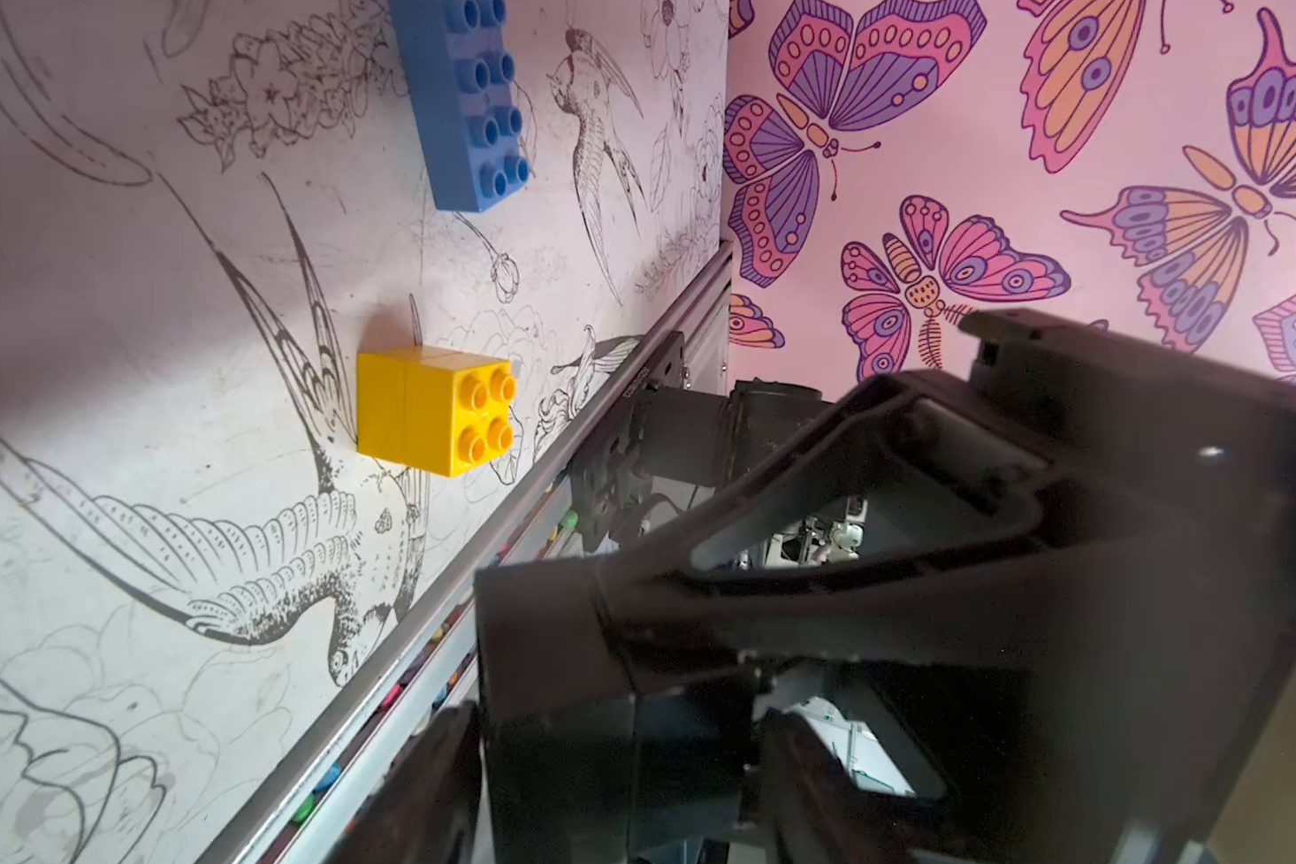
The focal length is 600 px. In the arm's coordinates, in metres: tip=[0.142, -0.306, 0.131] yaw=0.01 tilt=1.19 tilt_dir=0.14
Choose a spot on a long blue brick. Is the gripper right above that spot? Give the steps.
Long blue brick: at (461, 94)
Where the gripper would land: (627, 744)
Gap right in the image ≈ 0.109 m (measured parallel to the ground, though from here the point appears left of the landing spot)
Gap up in the image ≈ 0.103 m
Image right, in the arm's axes = (cos(yaw), sin(yaw)) = (cos(0.01), sin(0.01)) = (1.000, 0.010)
Image up, in the arm's axes = (-sin(yaw), cos(yaw)) = (-0.010, 1.000)
Move = gap right × image right + gap up × image up = 0.109 × (1.000, 0.010) + 0.103 × (-0.010, 1.000) = (0.108, 0.104) m
New position = tip + move = (0.142, -0.306) + (0.108, 0.104) = (0.250, -0.202) m
Distance to move = √(0.108² + 0.104²) = 0.150 m
Lined up (within 0.02 m)? 0.150 ≥ 0.02, so no
